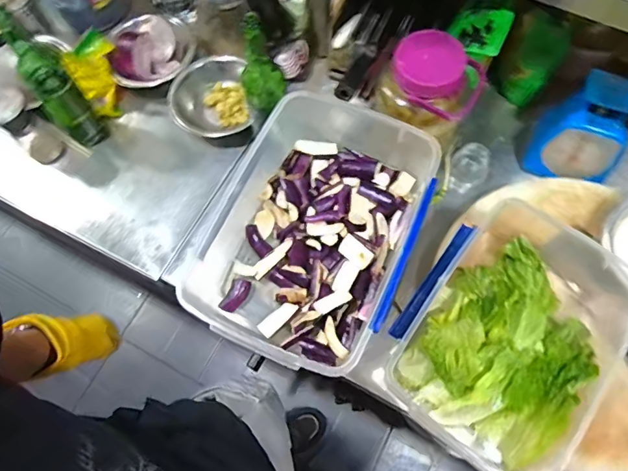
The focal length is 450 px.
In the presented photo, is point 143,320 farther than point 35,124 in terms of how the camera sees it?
Yes

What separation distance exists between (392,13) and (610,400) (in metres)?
0.66

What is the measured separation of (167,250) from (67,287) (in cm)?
98.4

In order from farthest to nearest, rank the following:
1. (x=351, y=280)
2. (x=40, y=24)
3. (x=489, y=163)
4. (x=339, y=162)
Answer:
(x=40, y=24) → (x=489, y=163) → (x=339, y=162) → (x=351, y=280)

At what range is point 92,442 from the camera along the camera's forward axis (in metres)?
0.28

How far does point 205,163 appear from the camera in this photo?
785 mm

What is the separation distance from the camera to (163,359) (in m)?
1.43

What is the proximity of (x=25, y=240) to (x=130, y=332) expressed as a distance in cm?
51.8

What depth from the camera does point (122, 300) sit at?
148.3cm

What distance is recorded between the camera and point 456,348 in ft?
1.91

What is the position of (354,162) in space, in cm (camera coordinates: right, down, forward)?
(5.5, -9.8, 61.1)

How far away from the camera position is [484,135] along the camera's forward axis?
2.641 ft

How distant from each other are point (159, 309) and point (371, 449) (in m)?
0.78

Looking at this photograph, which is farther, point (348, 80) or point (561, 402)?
point (348, 80)

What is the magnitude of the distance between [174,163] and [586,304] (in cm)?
68.2

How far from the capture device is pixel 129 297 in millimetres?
1486

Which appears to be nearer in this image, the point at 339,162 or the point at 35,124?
the point at 339,162

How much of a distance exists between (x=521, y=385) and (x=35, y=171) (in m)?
0.83

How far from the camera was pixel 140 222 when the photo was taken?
744 mm

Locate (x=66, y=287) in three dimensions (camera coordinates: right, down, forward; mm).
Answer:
(-822, 173, 1510)

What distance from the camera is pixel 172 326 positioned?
1444 mm

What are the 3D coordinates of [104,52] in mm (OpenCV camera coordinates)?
(-366, -321, 793)

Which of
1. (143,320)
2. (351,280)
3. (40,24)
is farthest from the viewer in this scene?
(143,320)
